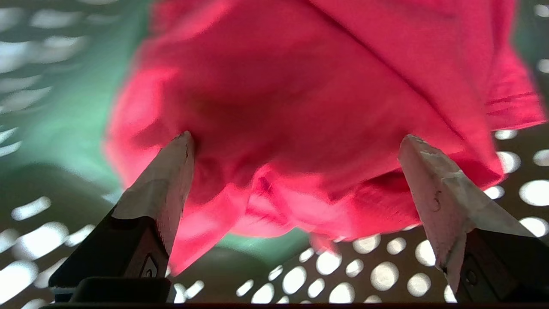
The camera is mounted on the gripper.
<question>Which is the more distant of point (224, 59) and point (108, 26)?
Options: point (224, 59) | point (108, 26)</question>
<answer>point (108, 26)</answer>
<question>Camera distance of point (81, 78)?
Options: 0.372 meters | 0.764 meters | 0.181 meters | 1.569 meters</question>
<answer>0.181 meters</answer>
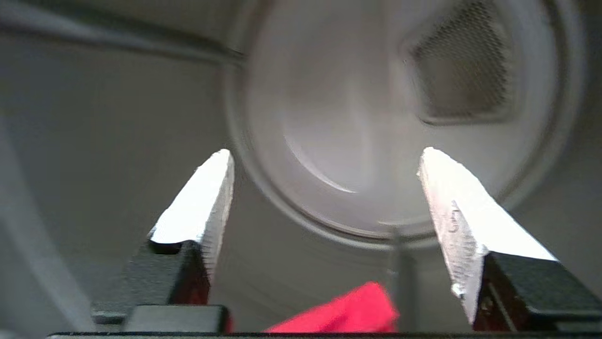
<question>Which is the more distant of point (374, 204) and point (519, 205)?
Options: point (519, 205) | point (374, 204)</question>
<answer>point (374, 204)</answer>
<question>Camera distance of point (376, 150)?
Options: 1.062 meters | 0.663 meters | 2.721 meters | 1.700 meters</question>
<answer>0.663 meters</answer>
